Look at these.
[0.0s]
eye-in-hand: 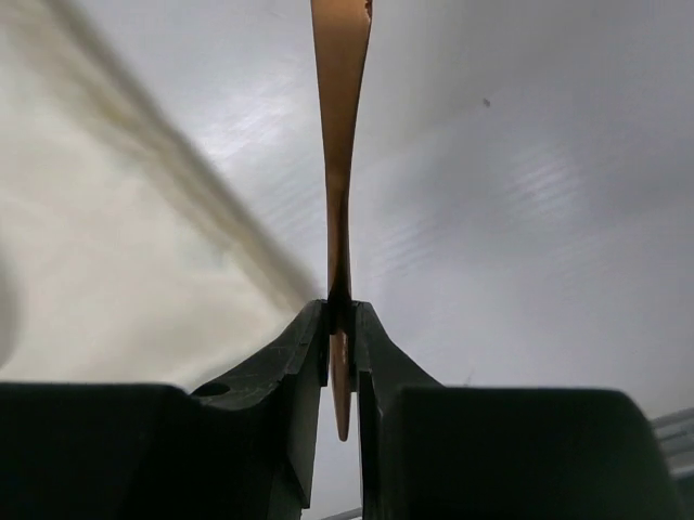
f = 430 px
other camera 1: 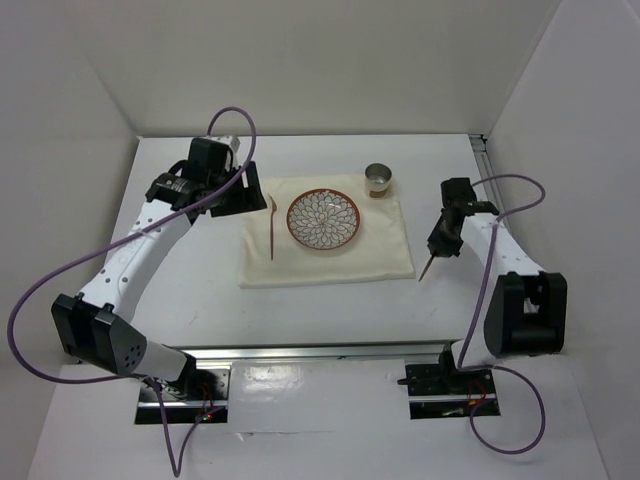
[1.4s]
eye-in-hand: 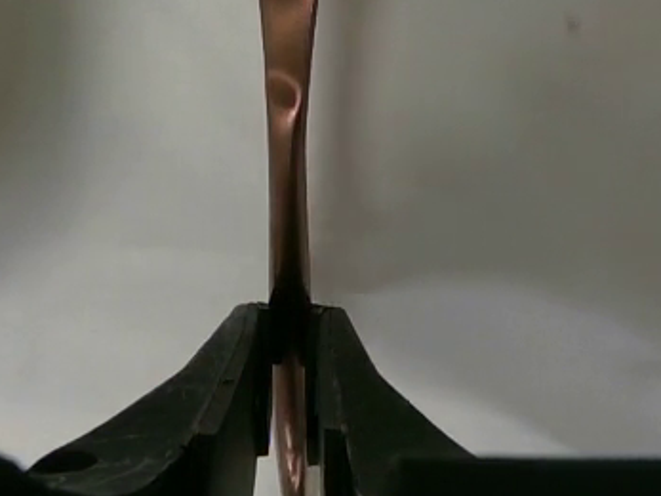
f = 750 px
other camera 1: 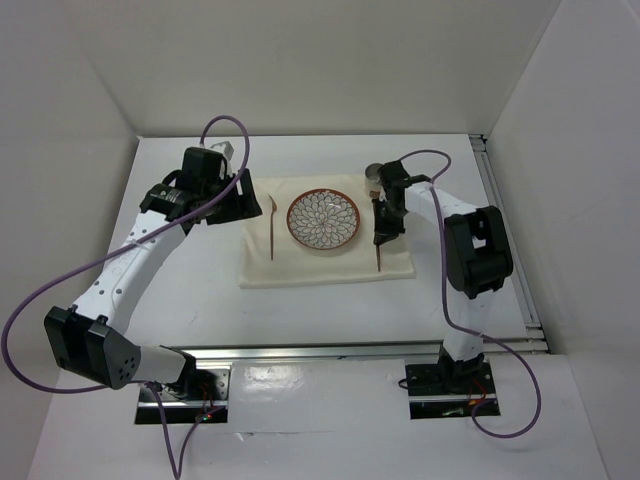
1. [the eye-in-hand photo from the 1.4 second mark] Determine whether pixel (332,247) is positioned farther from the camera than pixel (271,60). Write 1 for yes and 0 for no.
1
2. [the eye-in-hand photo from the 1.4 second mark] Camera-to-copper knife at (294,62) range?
The depth is 4.4 inches.
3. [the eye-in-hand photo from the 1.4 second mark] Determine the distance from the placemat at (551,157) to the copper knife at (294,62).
I'd say 1.8 inches.
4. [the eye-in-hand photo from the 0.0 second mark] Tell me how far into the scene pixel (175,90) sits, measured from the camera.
About 7.2 inches.
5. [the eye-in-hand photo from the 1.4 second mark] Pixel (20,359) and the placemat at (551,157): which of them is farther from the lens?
Pixel (20,359) is further away.
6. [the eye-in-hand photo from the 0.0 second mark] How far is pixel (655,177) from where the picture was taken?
That's 7.3 inches.
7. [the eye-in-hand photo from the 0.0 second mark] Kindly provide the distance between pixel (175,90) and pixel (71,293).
Looks like 5.2 inches.
